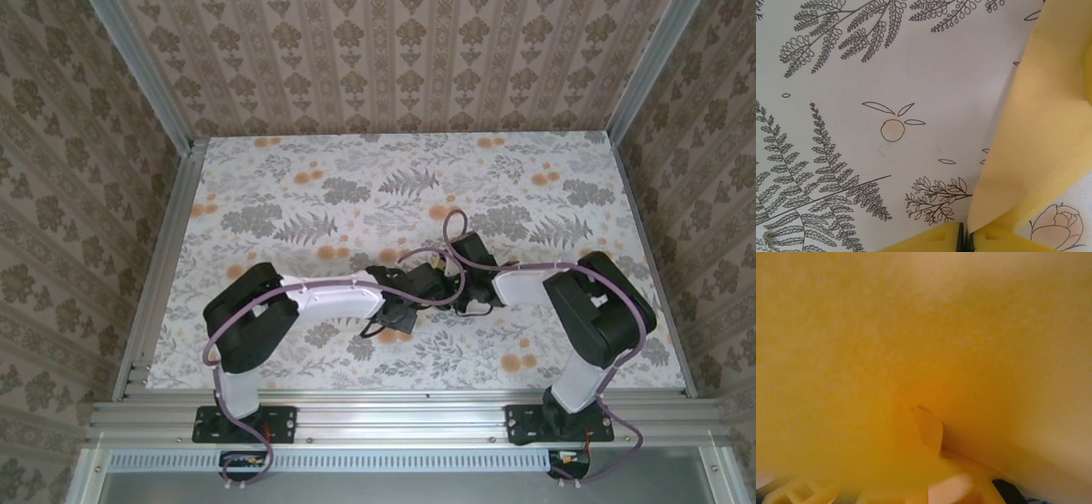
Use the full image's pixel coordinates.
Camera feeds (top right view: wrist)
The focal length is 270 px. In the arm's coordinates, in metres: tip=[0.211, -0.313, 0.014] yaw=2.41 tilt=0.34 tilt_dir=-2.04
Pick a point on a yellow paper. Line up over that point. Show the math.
Yellow paper: pixel (1049, 142)
Spot straight below the gripper: (966, 231)
Error right in the picture ≈ 0.027 m
Error up in the picture ≈ 0.033 m
Picture right, in the arm's axes = (cos(yaw), sin(yaw)) = (cos(2.41), sin(2.41)) = (-0.744, 0.668)
Picture up, in the arm's axes = (-sin(yaw), cos(yaw)) = (-0.668, -0.744)
Move = error right × picture right + error up × picture up = 0.027 × (-0.744, 0.668) + 0.033 × (-0.668, -0.744) = (-0.042, -0.007) m
Target = tip + move = (0.211, -0.313) + (-0.042, -0.007) = (0.169, -0.320) m
Distance to move = √((-0.042)² + (-0.007)²) = 0.043 m
Lined up before moving (within 0.02 m)? 0.043 ≥ 0.02, so no
